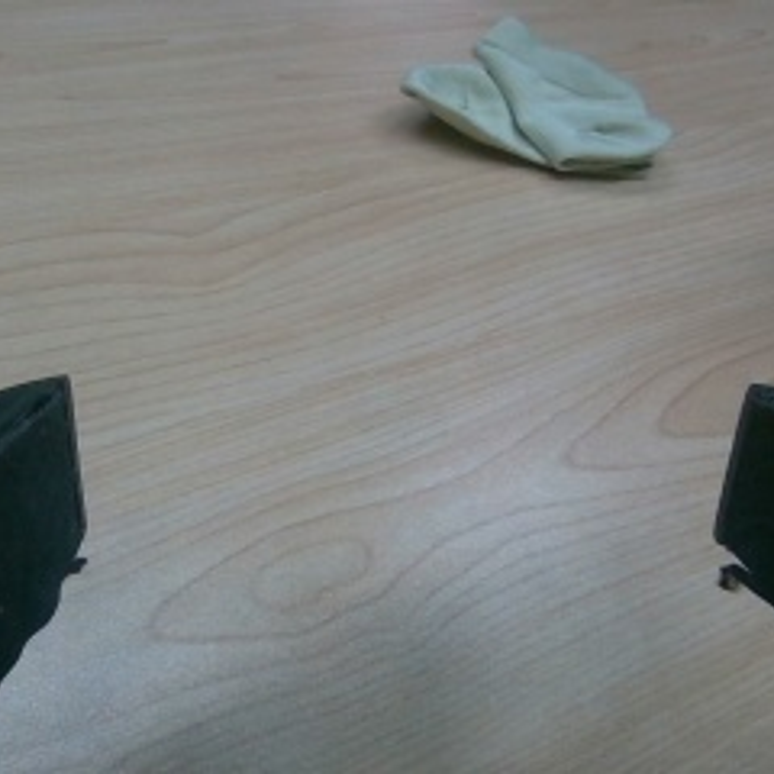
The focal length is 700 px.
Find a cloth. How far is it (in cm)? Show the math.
Position in the image: (536, 104)
Edges: (468, 65), (650, 162)
Span in the image = √((650 - 468)² + (162 - 65)²) = 206 px
True span ≈ 8.4 cm
Depth = focal length · true span / span in the image = 700 · 8.4 / 206 = 28.5 cm
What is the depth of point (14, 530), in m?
0.076
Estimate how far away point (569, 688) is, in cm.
12.3
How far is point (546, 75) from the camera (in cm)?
28.4
